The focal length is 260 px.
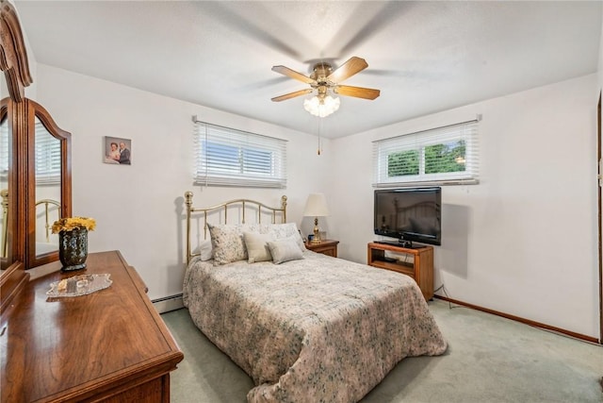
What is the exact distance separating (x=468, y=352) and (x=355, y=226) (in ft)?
7.57

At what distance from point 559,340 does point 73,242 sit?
12.9 ft

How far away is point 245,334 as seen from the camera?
178 cm

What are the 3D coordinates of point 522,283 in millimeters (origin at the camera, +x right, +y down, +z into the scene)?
(2294, 851, 2691)

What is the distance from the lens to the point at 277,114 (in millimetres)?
3424

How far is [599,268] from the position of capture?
2.20 m

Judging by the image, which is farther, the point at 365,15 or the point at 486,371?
the point at 486,371

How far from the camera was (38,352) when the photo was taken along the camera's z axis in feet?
2.42

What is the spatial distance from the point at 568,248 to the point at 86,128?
4674 mm

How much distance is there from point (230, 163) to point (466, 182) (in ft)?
9.61

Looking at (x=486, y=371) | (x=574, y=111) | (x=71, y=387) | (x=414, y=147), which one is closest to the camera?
(x=71, y=387)

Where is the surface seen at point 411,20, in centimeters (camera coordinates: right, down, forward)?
(69, -114, 163)

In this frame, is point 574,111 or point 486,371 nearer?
point 486,371

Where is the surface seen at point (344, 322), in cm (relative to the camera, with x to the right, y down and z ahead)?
(26, 74, 159)

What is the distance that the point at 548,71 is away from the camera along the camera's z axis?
227 cm

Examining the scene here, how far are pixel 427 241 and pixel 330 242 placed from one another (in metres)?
1.34

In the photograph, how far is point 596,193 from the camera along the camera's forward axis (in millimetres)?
2297

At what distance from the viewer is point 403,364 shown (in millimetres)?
1998

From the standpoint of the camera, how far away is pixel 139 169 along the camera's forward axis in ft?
8.94

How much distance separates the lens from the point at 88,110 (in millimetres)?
2436

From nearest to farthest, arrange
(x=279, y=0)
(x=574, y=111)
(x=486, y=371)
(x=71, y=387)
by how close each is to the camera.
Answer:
(x=71, y=387) → (x=279, y=0) → (x=486, y=371) → (x=574, y=111)

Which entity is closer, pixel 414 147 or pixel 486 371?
pixel 486 371

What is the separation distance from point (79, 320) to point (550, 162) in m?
3.71
